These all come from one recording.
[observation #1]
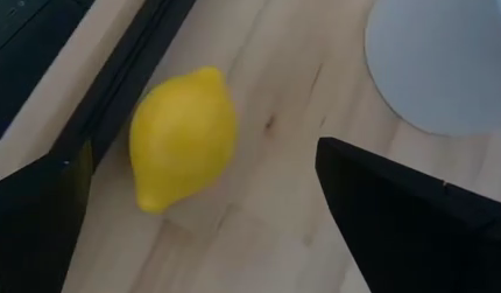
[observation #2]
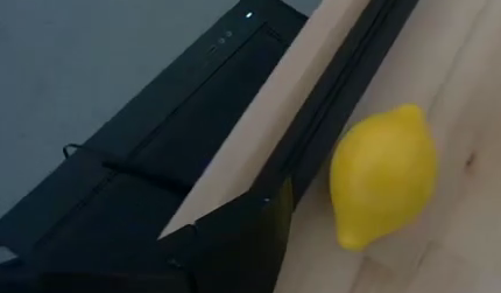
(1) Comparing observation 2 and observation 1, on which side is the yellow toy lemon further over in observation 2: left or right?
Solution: Right.
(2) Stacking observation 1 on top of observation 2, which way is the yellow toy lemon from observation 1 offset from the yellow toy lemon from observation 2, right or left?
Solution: Left.
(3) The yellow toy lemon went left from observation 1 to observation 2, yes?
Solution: No.
